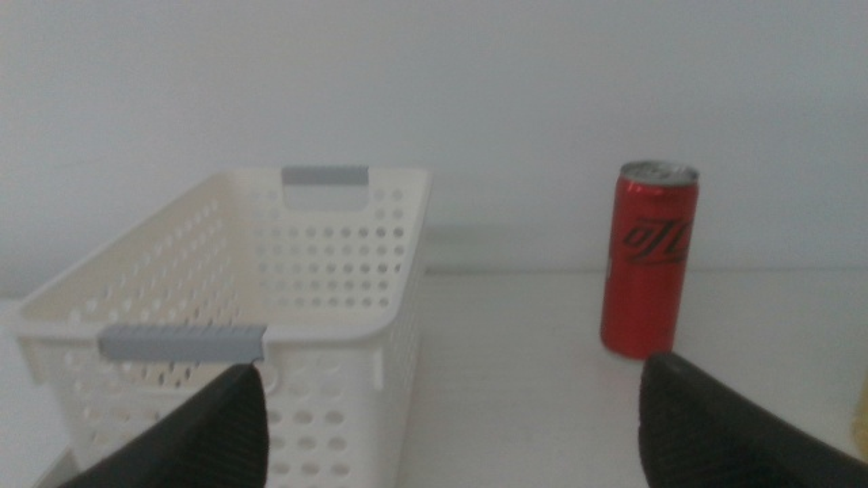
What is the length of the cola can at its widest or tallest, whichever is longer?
15.3 centimeters
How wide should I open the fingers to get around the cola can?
5.3 centimeters
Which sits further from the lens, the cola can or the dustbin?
the dustbin
